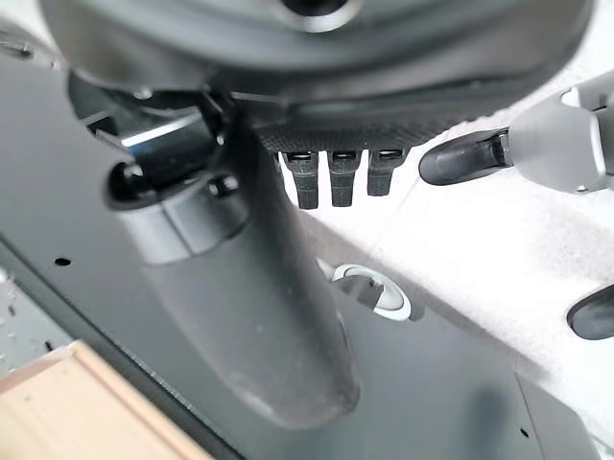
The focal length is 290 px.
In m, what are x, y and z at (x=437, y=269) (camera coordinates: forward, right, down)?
(0.532, 0.246, 0.058)

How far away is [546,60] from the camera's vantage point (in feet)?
0.160

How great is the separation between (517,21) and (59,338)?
0.979 ft

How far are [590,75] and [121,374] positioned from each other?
63.7 centimetres

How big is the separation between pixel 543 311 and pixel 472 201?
22.9 centimetres

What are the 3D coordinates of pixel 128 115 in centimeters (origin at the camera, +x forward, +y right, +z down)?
(5.3, -3.2, -2.3)

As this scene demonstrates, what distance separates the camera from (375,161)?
13.4cm

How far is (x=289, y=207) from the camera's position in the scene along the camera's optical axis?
71 mm

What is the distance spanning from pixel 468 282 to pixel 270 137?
55.2cm

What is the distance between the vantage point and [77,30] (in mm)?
44

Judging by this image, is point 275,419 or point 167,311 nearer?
point 275,419

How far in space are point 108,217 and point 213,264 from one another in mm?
373

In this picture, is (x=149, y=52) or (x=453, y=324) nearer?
(x=149, y=52)

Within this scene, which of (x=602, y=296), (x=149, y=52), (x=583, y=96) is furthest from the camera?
(x=602, y=296)

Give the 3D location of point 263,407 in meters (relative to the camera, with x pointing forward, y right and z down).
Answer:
(0.084, -0.012, 0.050)

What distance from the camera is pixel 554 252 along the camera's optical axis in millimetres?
477

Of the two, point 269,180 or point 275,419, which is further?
point 275,419

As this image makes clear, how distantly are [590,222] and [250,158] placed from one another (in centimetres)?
60.6

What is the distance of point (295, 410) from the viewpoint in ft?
0.288

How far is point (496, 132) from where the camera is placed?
0.455m

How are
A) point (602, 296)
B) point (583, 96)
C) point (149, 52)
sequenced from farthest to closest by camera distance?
point (602, 296) → point (583, 96) → point (149, 52)

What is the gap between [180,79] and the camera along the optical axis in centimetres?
4.9

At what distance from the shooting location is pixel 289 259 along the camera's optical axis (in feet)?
0.229
